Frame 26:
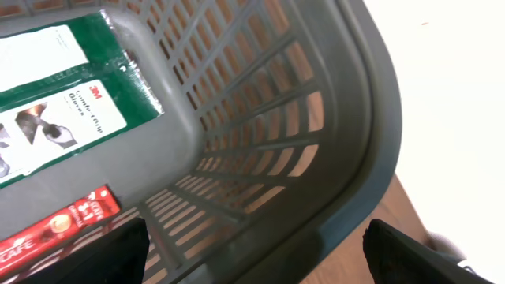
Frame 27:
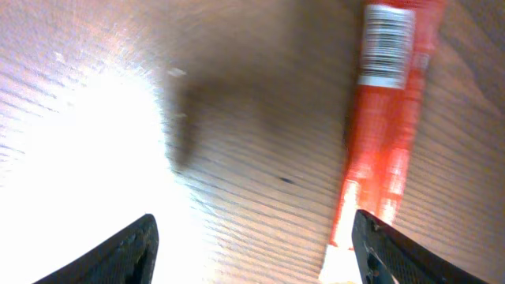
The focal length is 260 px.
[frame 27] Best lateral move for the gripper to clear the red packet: left.
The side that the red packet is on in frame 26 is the left.
